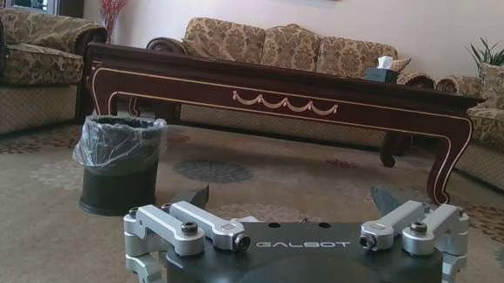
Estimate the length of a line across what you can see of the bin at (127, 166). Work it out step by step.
True size ≈ 22.9 cm
Edges: (75, 160), (156, 170)
Size in pixels = √((156 - 75)² + (170 - 160)²) = 82 px
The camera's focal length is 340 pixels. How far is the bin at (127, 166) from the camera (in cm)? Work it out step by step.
Depth = focal length × true size / size in pixels = 340 × 22.9 / 82 = 95.0 cm
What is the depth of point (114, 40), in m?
3.317
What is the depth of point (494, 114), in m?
1.863
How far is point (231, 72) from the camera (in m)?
1.416
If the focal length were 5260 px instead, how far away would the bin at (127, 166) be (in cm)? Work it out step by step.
Depth = focal length × true size / size in pixels = 5260 × 22.9 / 82 = 1469.0 cm
